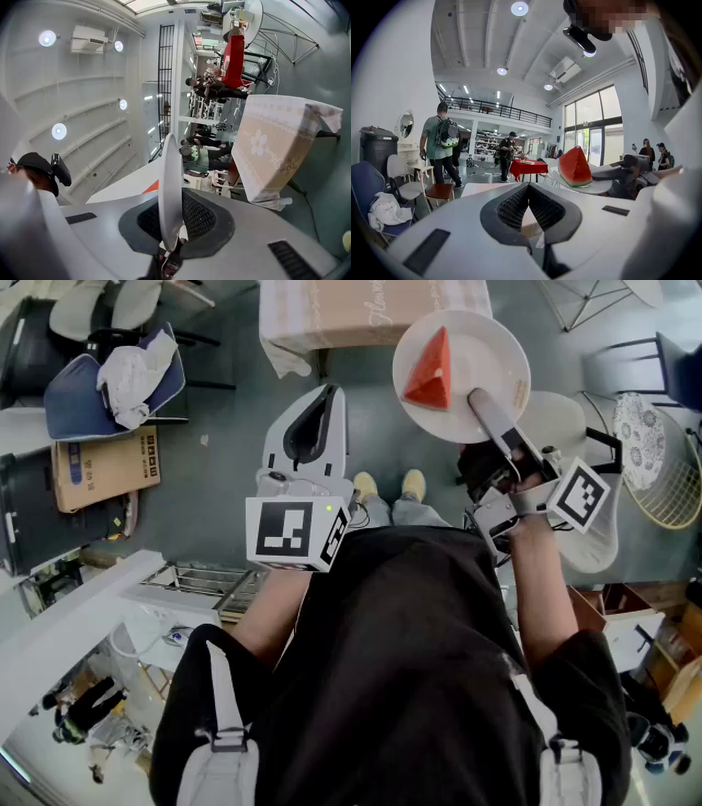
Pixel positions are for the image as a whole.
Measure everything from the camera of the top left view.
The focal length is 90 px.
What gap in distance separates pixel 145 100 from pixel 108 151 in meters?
4.206

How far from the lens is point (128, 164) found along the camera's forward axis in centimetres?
659.4

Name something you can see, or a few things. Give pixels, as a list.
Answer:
- plate [170,173]
- table [276,148]

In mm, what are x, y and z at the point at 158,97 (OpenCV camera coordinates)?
(-1013, -2561, 5247)

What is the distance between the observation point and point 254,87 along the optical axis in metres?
1.431

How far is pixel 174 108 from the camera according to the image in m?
5.028

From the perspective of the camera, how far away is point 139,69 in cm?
453.7

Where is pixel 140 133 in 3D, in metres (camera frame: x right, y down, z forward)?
(-2.632, -0.522, 6.832)

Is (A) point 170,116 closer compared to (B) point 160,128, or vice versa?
(A) point 170,116

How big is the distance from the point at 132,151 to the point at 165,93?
4.918 meters

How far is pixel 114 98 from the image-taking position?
4820 millimetres

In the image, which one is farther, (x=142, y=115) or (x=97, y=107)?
(x=142, y=115)

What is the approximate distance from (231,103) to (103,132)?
6.618 meters

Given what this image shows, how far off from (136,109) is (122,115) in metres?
1.058

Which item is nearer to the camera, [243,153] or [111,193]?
[243,153]

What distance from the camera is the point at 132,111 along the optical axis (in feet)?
19.962

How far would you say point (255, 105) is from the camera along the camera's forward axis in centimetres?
52.8

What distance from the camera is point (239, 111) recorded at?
2218 millimetres
